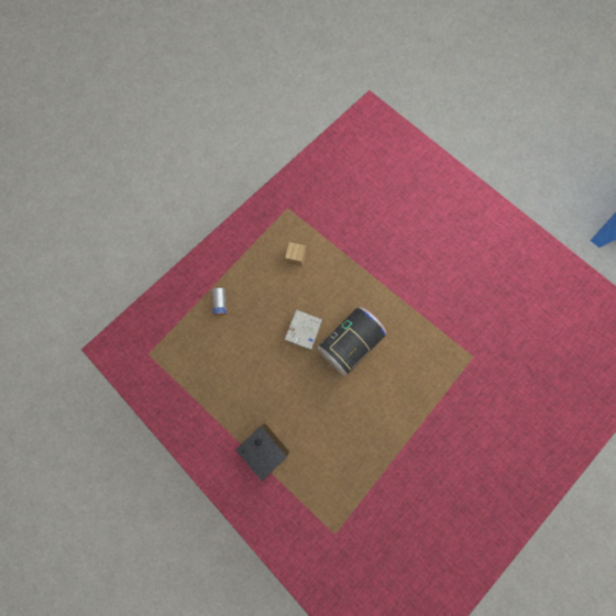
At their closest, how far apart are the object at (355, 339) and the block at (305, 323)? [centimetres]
1.2 centimetres

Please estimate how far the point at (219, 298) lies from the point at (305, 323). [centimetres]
17.3 centimetres

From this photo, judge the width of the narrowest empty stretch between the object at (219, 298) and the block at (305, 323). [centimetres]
12.6 centimetres

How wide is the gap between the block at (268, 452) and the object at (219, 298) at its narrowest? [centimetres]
21.9 centimetres

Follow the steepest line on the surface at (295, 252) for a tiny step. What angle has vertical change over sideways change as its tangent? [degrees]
0°

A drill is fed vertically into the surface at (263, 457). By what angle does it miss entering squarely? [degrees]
0°

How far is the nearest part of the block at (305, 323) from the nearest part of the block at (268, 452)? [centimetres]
15.6 centimetres

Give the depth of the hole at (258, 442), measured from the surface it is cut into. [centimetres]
1.7 centimetres

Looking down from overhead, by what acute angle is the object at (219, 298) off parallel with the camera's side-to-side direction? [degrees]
85°

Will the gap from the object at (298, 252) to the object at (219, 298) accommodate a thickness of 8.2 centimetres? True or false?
true

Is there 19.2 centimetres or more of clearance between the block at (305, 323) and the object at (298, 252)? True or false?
false

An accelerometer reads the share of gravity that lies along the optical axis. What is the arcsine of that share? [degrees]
78°

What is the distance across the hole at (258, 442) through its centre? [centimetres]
1.3 centimetres

